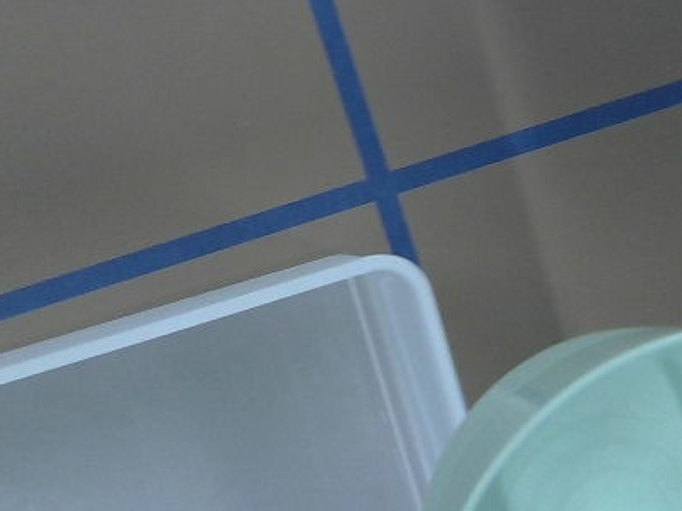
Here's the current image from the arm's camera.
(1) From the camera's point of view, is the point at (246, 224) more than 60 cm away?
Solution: no
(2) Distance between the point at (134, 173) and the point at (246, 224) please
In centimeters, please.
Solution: 4.8 cm
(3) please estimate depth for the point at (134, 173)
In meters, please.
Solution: 0.314 m
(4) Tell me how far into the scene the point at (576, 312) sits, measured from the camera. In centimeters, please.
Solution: 33.4 cm
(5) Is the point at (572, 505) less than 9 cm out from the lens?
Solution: no
